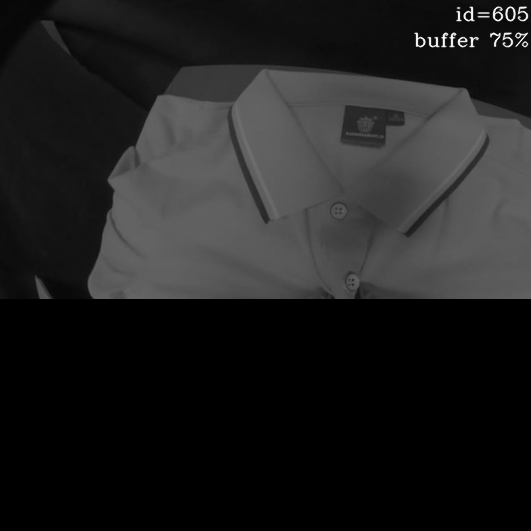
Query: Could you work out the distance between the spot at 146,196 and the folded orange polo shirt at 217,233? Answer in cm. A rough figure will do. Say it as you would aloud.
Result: six centimetres
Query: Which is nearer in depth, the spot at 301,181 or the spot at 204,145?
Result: the spot at 301,181
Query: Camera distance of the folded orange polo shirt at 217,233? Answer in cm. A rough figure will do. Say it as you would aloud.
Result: thirteen centimetres
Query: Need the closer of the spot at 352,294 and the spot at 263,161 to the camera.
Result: the spot at 352,294
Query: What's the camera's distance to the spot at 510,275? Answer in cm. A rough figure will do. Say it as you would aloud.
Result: seven centimetres
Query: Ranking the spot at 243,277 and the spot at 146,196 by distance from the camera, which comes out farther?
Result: the spot at 146,196
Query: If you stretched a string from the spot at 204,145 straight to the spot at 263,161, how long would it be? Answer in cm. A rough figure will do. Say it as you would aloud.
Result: five centimetres
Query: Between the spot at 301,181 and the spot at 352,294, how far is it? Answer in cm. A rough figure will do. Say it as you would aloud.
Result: seven centimetres
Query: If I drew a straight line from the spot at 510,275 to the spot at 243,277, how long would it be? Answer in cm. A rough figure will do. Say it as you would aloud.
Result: fifteen centimetres
